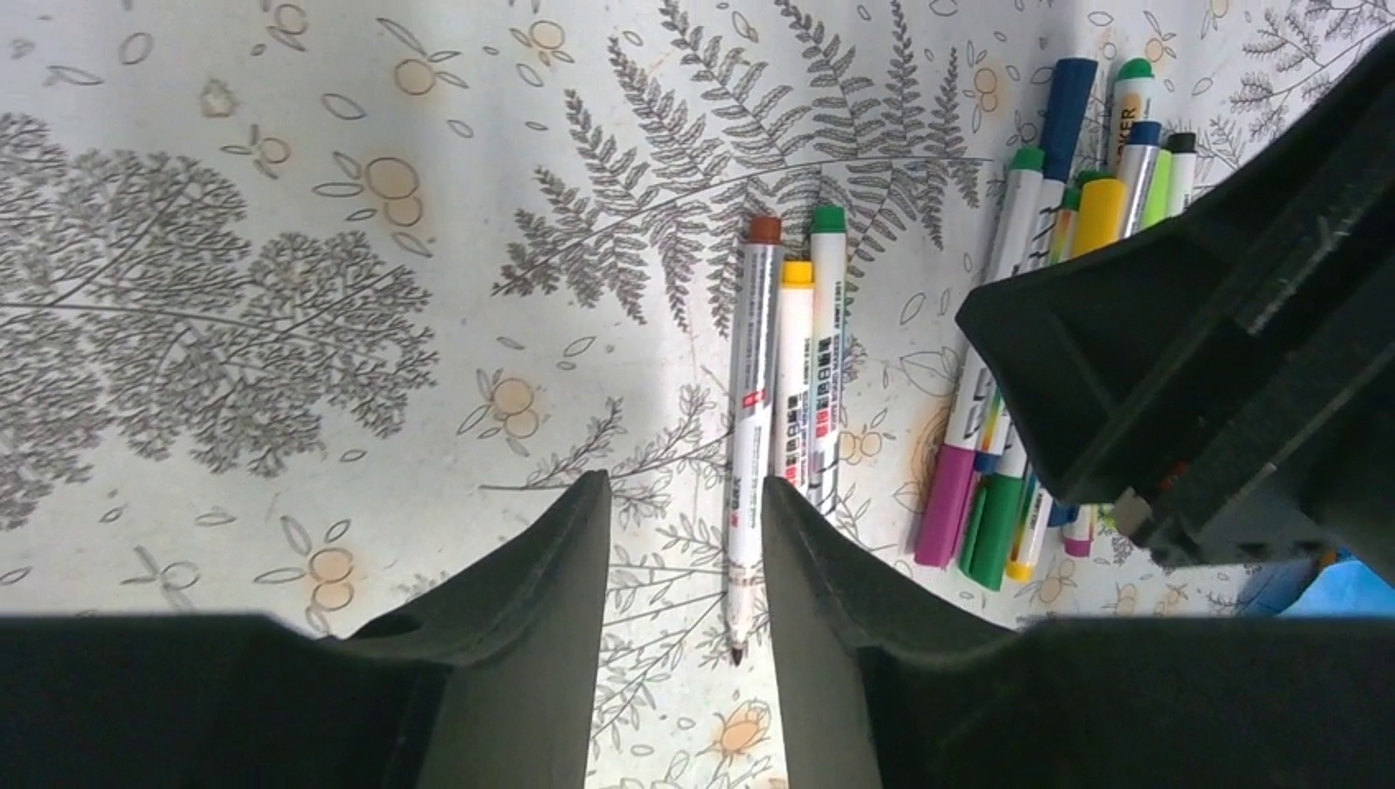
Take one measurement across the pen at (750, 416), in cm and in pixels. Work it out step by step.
Real span ≈ 13.4 cm
Opposite edges: (734, 663), (763, 218)
Apparent span = √((763 - 734)² + (663 - 218)²) = 446 px
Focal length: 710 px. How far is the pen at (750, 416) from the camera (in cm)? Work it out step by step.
Depth = focal length · real span / apparent span = 710 · 13.4 / 446 = 21.3 cm
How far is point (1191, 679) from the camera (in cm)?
3.3
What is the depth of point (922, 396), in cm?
23.6
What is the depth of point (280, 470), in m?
0.167
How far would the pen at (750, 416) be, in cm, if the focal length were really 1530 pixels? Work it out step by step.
Depth = focal length · real span / apparent span = 1530 · 13.4 / 446 = 46.0 cm
